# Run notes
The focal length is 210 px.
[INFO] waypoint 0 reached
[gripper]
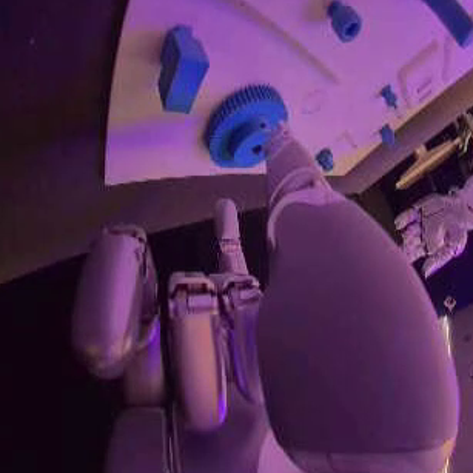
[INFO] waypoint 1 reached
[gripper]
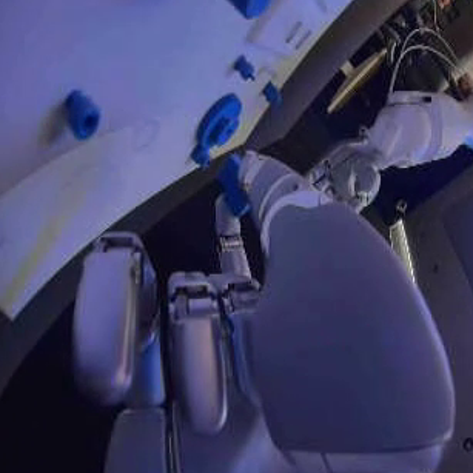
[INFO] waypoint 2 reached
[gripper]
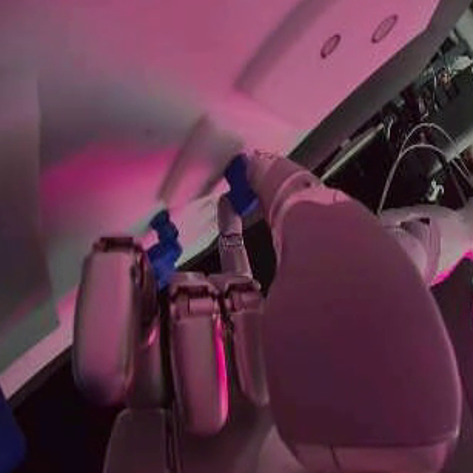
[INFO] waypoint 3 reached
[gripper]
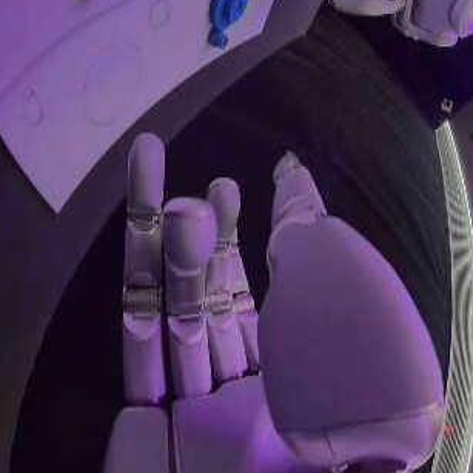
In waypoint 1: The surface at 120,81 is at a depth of 9.5 centimeters.
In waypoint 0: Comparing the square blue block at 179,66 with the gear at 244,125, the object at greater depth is the gear.
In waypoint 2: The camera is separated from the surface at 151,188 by 10.3 centimeters.
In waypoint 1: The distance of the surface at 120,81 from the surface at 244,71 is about 11.5 centimeters.
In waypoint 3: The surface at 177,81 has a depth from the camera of 22.7 centimeters.
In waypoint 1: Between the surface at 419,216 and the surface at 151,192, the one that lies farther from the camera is the surface at 419,216.
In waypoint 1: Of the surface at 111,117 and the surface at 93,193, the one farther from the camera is the surface at 93,193.
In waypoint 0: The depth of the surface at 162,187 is 17.0 centimeters.
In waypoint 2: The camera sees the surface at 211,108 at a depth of 8.4 centimeters.
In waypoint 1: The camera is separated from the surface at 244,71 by 17.0 centimeters.
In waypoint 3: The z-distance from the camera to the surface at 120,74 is 14.9 centimeters.
